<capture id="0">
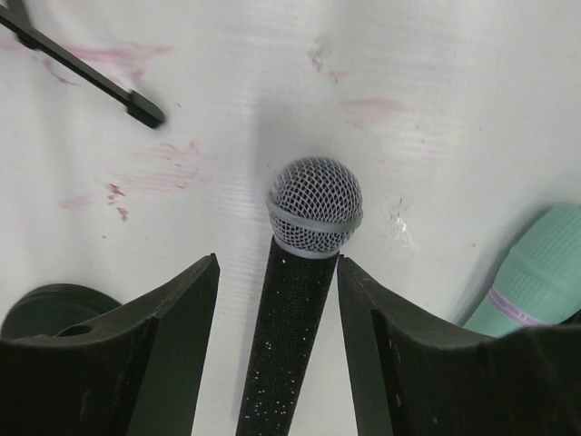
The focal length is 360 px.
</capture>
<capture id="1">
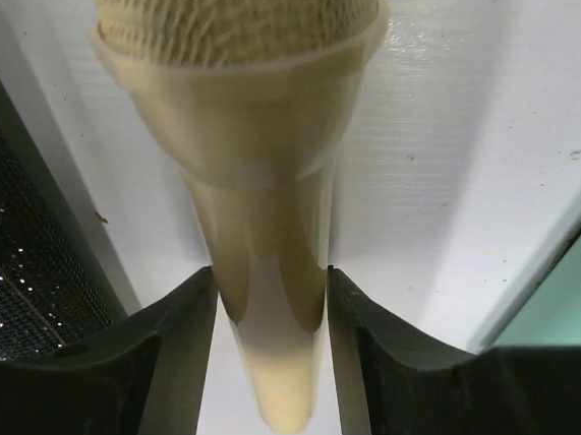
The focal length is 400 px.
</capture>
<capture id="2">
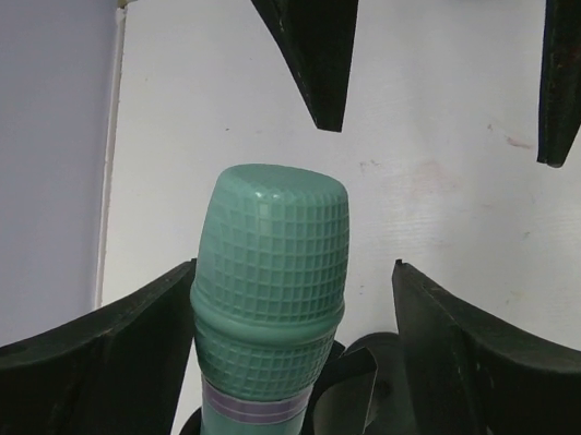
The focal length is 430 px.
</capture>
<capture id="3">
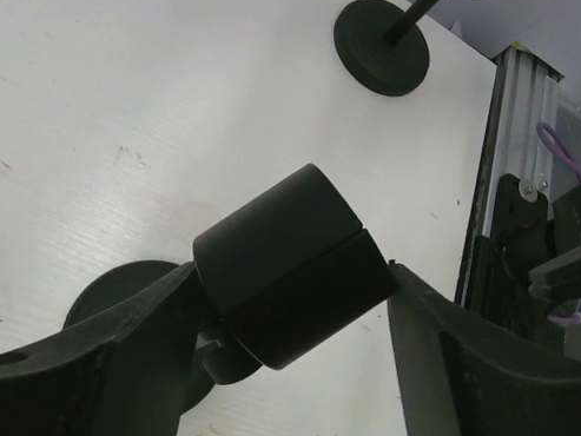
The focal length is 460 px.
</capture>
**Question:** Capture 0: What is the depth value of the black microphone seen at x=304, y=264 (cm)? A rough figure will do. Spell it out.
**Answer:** seventeen centimetres

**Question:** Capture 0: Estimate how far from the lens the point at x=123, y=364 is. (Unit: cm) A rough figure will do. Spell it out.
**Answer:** seven centimetres

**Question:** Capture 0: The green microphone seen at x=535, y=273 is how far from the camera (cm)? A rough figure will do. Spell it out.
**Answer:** twenty centimetres

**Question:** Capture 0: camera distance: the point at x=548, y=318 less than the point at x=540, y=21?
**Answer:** no

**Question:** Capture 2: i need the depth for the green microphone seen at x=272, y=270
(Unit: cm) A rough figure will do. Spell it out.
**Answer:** eleven centimetres

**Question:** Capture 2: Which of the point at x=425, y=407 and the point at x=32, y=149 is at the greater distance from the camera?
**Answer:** the point at x=32, y=149

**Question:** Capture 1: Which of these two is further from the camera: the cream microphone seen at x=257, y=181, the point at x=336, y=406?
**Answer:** the point at x=336, y=406

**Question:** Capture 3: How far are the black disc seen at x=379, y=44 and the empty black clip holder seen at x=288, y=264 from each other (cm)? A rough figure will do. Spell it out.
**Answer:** forty-three centimetres

